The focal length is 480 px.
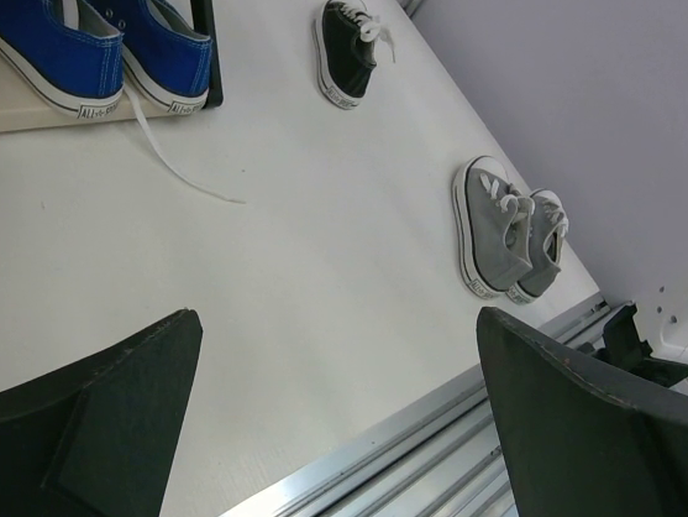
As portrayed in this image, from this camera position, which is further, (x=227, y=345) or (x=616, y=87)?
(x=616, y=87)

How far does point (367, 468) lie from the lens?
420 millimetres

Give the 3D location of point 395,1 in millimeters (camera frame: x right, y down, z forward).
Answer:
(106, -524, 983)

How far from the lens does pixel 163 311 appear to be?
0.391m

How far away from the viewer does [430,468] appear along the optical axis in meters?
0.452

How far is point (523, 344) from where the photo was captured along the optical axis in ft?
0.370

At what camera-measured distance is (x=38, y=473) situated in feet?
0.230

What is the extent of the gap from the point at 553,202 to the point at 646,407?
0.713 meters

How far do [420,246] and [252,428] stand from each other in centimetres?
32.1

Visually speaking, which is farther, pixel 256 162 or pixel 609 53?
pixel 609 53

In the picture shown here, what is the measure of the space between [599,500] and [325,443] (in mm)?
354

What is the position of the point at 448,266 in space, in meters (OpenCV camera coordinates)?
(0.134, 0.010, 0.622)

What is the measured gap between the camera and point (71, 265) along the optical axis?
369mm

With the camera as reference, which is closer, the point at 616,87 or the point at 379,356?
the point at 379,356

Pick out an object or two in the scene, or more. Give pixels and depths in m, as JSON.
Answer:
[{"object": "table", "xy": [304, 271], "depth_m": 0.490}]

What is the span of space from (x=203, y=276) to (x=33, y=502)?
0.367m

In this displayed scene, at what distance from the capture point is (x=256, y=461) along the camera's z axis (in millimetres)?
370

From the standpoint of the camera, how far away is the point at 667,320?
0.473 m
